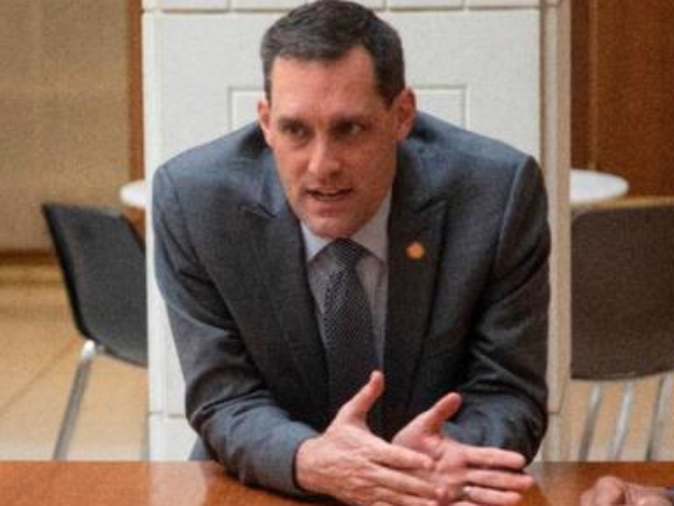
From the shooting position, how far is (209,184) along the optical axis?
385 centimetres

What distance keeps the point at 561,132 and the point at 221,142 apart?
1.29m

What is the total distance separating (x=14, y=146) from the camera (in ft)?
34.9

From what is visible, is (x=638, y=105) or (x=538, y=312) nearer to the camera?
(x=538, y=312)

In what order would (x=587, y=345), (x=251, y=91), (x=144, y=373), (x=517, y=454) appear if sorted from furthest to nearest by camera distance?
1. (x=144, y=373)
2. (x=587, y=345)
3. (x=251, y=91)
4. (x=517, y=454)

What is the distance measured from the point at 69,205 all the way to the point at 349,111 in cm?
254

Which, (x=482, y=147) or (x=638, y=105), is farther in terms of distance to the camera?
(x=638, y=105)

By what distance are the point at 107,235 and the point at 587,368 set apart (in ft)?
4.05

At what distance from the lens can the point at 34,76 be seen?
1057 cm

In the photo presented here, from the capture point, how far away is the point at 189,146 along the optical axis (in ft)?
16.1

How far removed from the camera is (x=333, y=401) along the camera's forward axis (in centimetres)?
382

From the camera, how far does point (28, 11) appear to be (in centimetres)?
1051

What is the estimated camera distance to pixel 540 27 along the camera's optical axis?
4875 mm

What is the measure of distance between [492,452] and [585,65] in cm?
730

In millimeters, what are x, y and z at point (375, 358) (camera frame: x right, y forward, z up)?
(61, 3803, -166)

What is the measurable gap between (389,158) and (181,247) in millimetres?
371

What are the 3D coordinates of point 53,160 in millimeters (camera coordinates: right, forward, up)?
(-1255, 10628, 411)

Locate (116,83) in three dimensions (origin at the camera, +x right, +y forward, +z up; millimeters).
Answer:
(-969, 10567, 746)

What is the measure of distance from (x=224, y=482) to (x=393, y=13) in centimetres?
160

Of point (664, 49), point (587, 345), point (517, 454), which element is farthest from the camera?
point (664, 49)

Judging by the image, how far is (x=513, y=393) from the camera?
3.77 meters

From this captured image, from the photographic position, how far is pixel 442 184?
3.83 meters

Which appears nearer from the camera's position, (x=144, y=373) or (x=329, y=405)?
(x=329, y=405)
